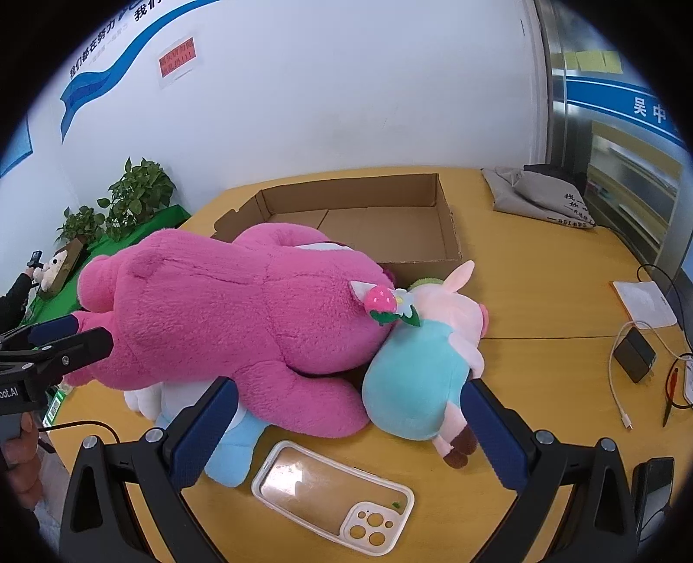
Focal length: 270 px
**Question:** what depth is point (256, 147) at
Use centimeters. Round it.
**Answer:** 90

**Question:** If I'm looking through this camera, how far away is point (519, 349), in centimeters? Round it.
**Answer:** 28

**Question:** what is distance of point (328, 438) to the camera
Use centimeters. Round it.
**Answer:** 24

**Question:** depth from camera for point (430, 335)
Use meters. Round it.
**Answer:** 0.21

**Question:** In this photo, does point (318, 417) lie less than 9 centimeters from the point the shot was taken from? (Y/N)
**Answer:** N

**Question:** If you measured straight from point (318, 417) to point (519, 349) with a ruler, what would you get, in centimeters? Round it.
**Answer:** 25

